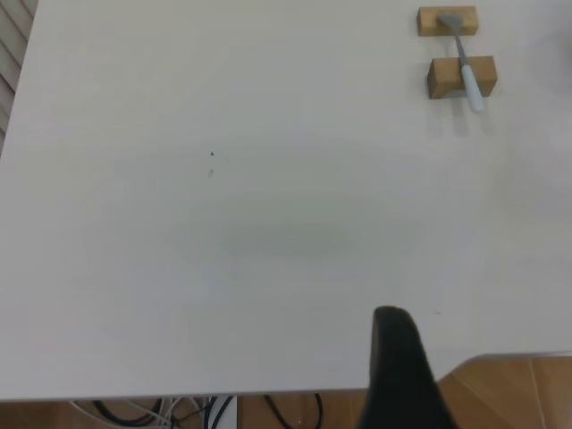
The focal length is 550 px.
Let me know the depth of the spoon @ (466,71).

That's 52.0 centimeters.

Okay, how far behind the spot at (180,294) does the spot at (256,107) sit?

8.4 centimeters, approximately.

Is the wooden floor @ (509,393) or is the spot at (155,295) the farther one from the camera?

The wooden floor @ (509,393) lies farther out.

